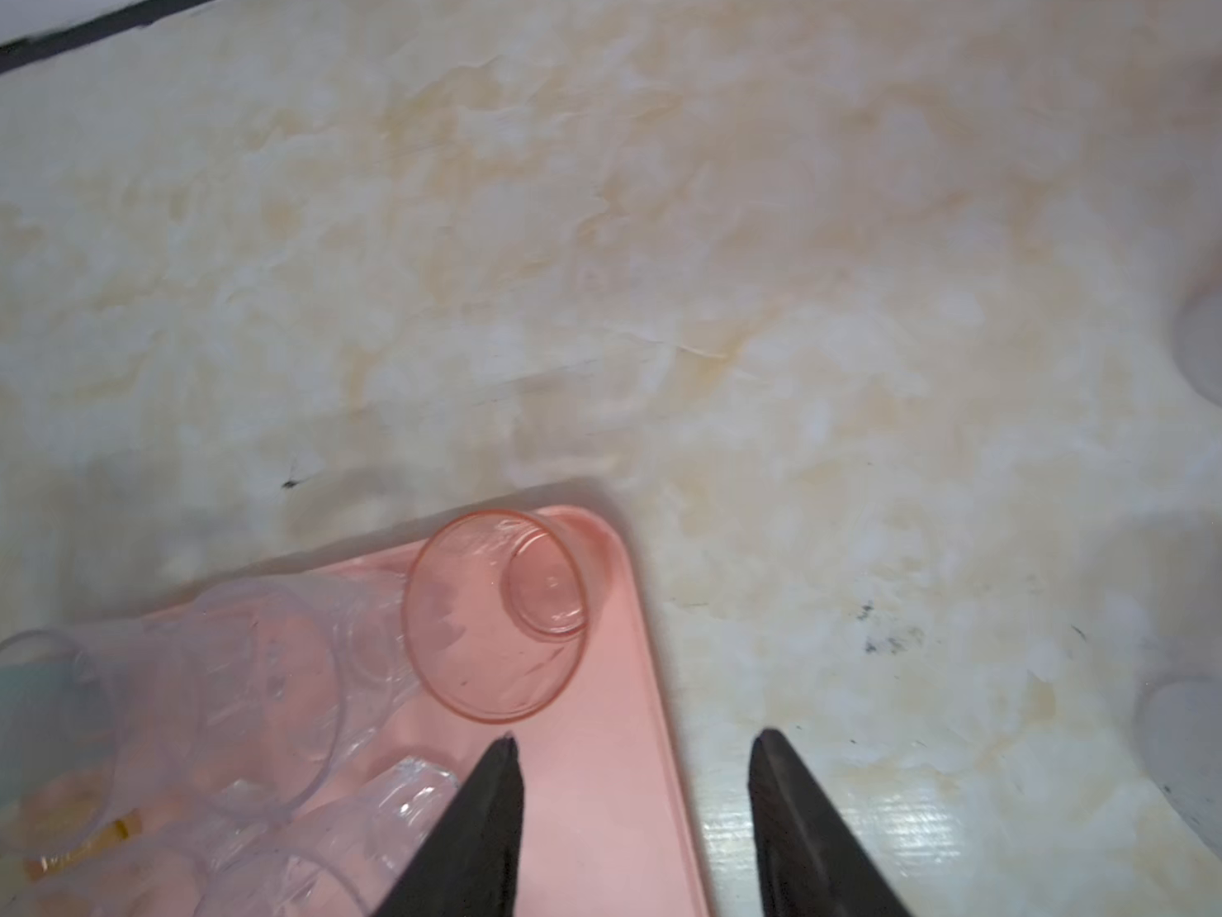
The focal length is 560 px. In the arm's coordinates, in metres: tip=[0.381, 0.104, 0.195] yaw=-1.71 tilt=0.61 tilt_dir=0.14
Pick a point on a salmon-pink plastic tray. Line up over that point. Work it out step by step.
Salmon-pink plastic tray: pixel (609, 902)
Spot straight below the gripper: (701, 601)
Offset right in the picture ≈ -0.047 m
Offset up in the picture ≈ -0.135 m
Picture right, in the arm's axes = (cos(yaw), sin(yaw)) = (cos(-1.71), sin(-1.71)) = (-0.139, -0.990)
Picture up, in the arm's axes = (-sin(yaw), cos(yaw)) = (0.990, -0.139)
Move = offset right * picture right + offset up * picture up = -0.047 * (-0.139, -0.990) + (-0.135) * (0.990, -0.139) = (-0.127, 0.065) m
New position = tip + move = (0.381, 0.104) + (-0.127, 0.065) = (0.254, 0.169) m
Length of the move = sqrt((-0.127)^2 + 0.065^2) = 0.143 m
Lined up already (within 0.02 m)? 0.143 >= 0.02, so no
